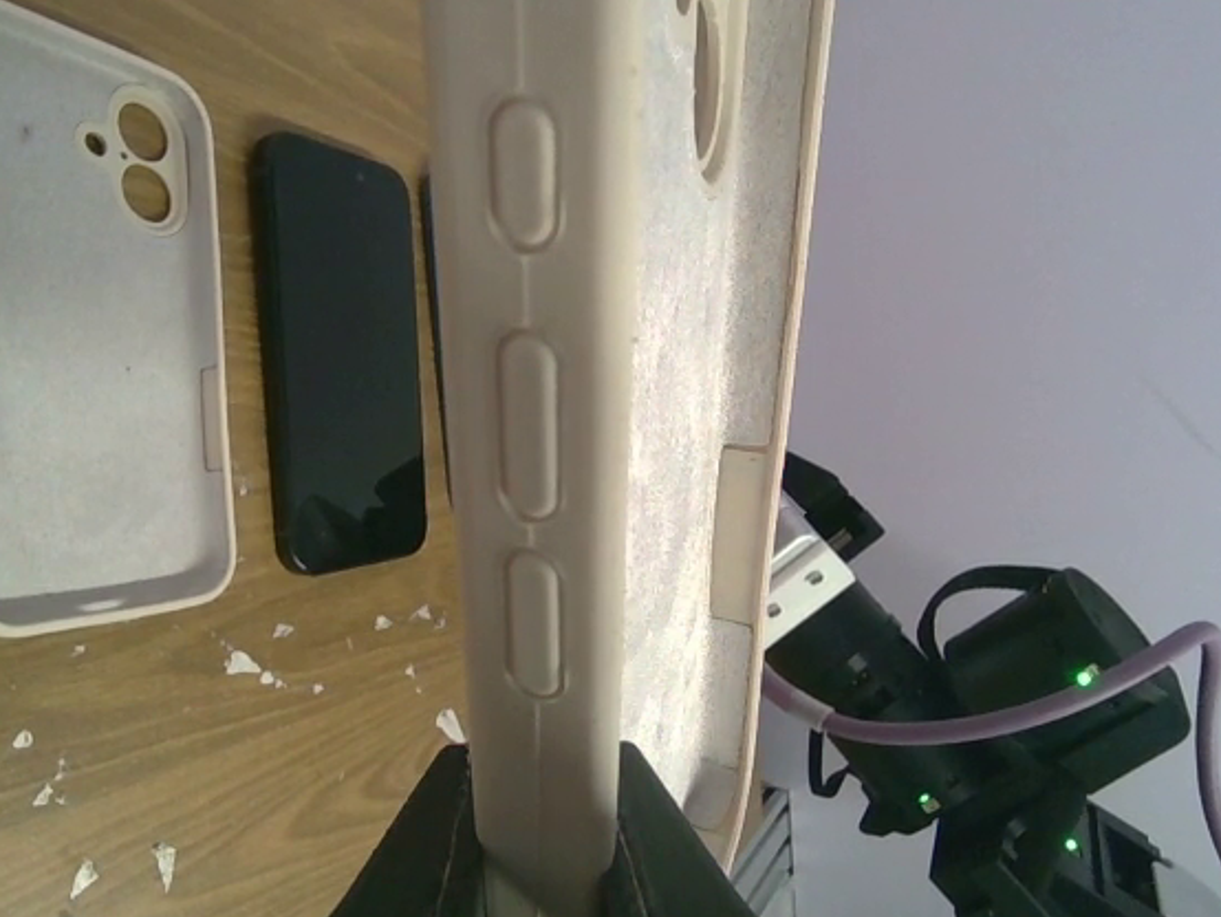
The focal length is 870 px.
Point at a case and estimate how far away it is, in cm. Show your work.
Pixel: (71, 307)
Edges: (56, 24), (90, 622)
Apparent size = √((90 − 56)² + (622 − 24)²) = 599 px
Physical size ≈ 15.2 cm
Distance from the camera = focal length × physical size / apparent size = 870 × 15.2 / 599 = 22.1 cm
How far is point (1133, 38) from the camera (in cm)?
61.0
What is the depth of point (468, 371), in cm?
5.5
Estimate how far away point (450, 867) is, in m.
0.066
